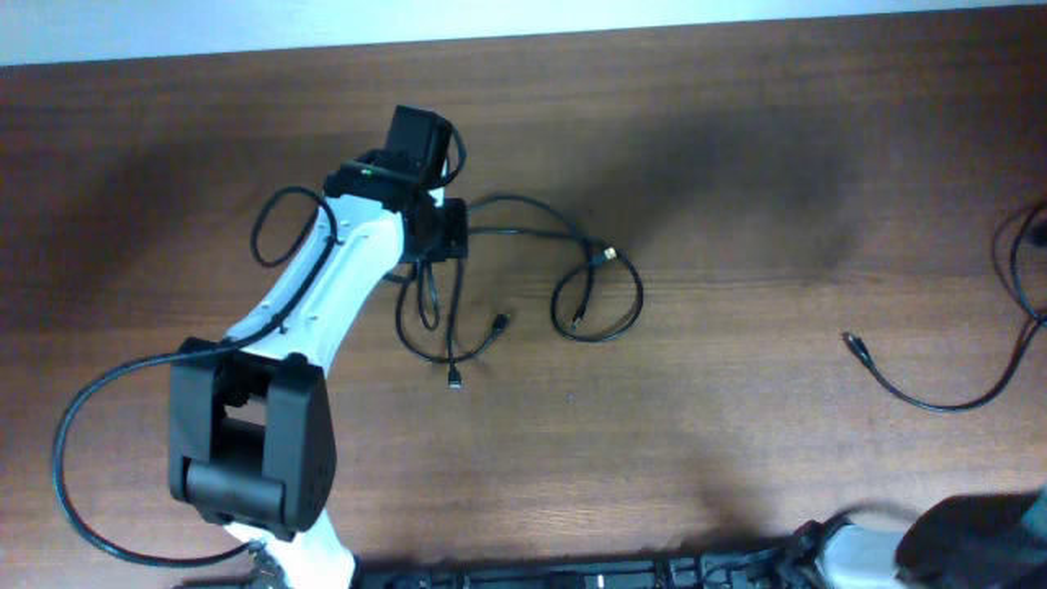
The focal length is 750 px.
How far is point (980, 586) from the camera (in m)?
0.430
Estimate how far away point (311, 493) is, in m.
0.493
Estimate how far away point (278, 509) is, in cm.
47.8
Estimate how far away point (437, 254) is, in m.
0.797
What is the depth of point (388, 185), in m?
0.615
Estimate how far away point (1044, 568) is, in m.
0.445
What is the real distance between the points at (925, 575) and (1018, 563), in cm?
6.1
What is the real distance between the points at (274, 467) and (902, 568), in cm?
39.9
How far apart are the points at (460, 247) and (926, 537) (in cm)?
50.1
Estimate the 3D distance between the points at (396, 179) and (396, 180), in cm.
0.2
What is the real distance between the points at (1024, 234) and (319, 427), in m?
0.587
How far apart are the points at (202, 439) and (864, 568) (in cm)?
49.9
